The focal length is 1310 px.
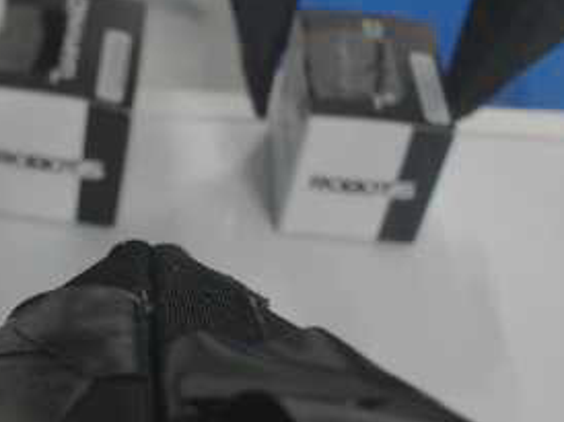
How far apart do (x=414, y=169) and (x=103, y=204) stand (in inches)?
3.96

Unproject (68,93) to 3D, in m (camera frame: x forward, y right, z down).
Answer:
(0.391, -0.064, -0.035)

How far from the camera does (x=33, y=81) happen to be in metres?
0.39

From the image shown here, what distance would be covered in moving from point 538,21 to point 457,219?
10.6 cm

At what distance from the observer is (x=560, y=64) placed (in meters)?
0.67

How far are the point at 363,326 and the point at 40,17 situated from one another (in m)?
0.14

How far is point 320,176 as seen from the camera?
1.402 ft

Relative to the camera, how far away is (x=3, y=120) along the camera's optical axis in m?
0.40

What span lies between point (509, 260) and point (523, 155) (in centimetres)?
5.7

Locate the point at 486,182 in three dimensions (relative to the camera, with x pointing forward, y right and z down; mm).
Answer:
(485, 74, -10)

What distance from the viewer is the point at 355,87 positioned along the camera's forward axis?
1.371 ft

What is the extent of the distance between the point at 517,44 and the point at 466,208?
97mm

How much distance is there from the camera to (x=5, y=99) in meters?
0.39

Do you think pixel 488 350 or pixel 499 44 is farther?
pixel 488 350

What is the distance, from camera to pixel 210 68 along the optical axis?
0.60 m

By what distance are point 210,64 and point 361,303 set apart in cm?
20.7

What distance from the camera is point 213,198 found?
1.482 ft

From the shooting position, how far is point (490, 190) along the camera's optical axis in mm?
482

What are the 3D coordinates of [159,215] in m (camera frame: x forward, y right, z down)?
(0.441, -0.041, 0.001)
